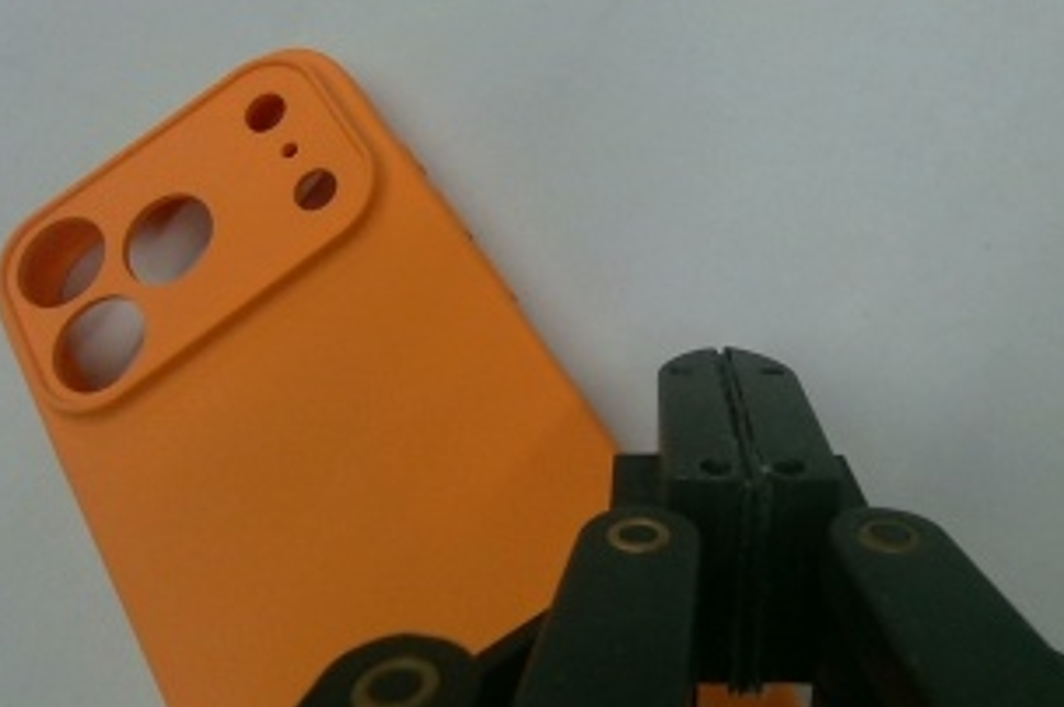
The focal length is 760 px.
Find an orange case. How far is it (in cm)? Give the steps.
Position in the image: (334, 446)
Opposite edges: (86, 517), (498, 278)
Span in the image = √((498 − 86)² + (517 − 278)²) = 476 px
Actual span ≈ 7.7 cm
Distance = focal length × actual span ÷ span in the image = 760 × 7.7 ÷ 476 = 12.3 cm
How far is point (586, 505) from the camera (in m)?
0.110
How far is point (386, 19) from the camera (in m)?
0.151
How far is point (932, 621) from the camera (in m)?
0.055
